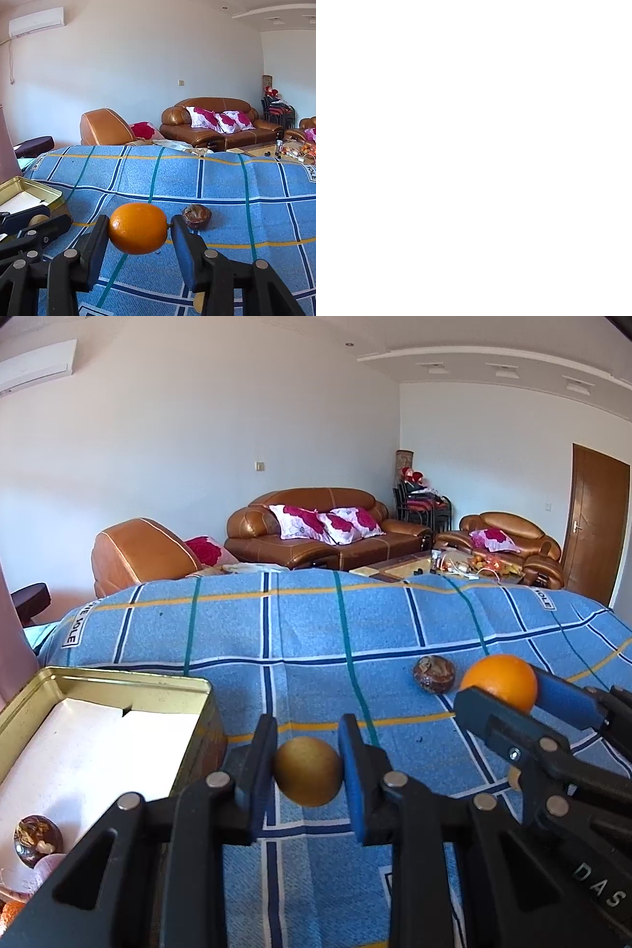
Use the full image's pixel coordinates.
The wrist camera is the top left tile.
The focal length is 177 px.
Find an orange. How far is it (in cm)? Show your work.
Pixel: (137, 228)
Endpoints: (108, 228), (168, 228)
Size in pixels = 168 - 108 = 60 px
Real size ~ 3.7 cm
Distance from the camera = focal length * real size / size in pixels = 177 * 3.7 / 60 = 10.9 cm
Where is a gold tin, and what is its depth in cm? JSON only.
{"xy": [21, 190], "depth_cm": 34.0}
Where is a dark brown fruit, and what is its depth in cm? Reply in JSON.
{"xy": [196, 216], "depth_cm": 22.2}
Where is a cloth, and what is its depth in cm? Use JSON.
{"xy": [252, 211], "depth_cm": 22.2}
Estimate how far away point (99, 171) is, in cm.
34.9
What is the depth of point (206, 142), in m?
1.910
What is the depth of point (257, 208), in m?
0.221
